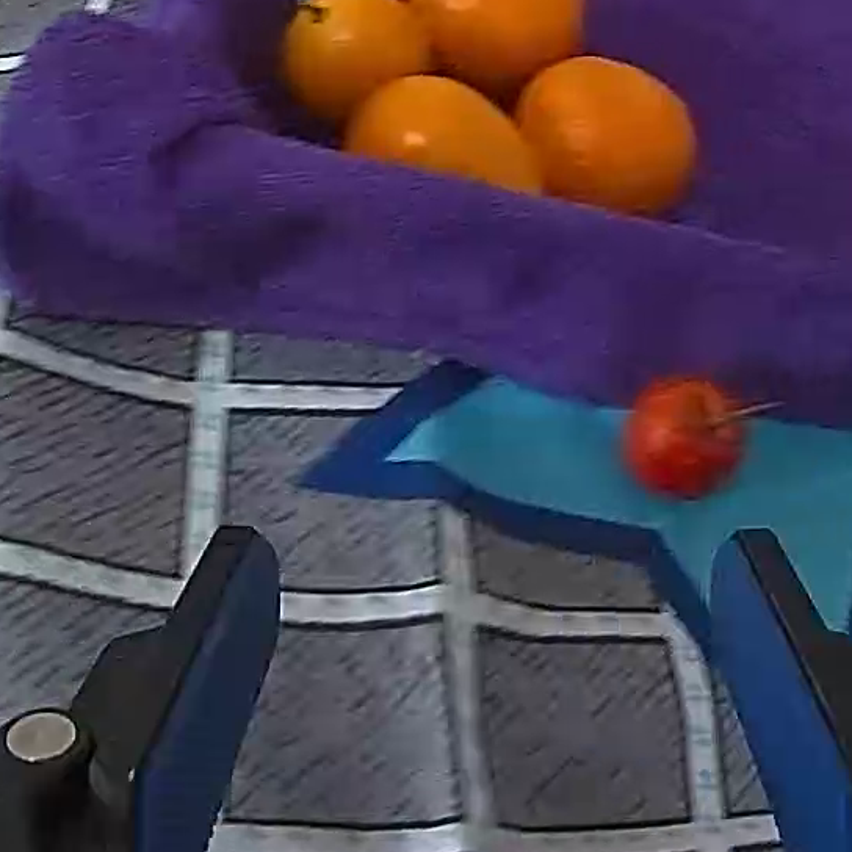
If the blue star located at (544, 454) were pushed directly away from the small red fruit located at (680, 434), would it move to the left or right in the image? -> left
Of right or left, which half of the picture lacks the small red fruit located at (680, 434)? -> left
